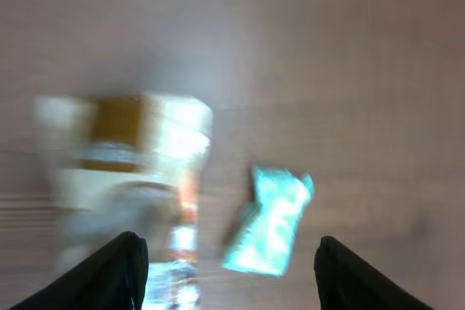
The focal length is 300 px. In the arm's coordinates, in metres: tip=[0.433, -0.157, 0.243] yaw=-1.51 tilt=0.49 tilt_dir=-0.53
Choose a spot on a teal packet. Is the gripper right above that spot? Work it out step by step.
Teal packet: at (258, 253)
Where the gripper would land: (170, 170)
Offset right in the image ≈ 0.100 m
Offset up in the image ≈ -0.101 m
Image right, in the arm's axes = (cos(yaw), sin(yaw)) = (cos(-1.51), sin(-1.51)) = (0.061, -0.998)
Image up, in the arm's axes = (-sin(yaw), cos(yaw)) = (0.998, 0.061)
Move = offset right × image right + offset up × image up = 0.100 × (0.061, -0.998) + (-0.101) × (0.998, 0.061) = (-0.095, -0.106) m
Goal = tip + move = (0.433, -0.157) + (-0.095, -0.106) = (0.338, -0.263) m
Length of the move = √((-0.095)² + (-0.106)²) = 0.142 m
Lined up (within 0.02 m)? 0.142 ≥ 0.02, so no
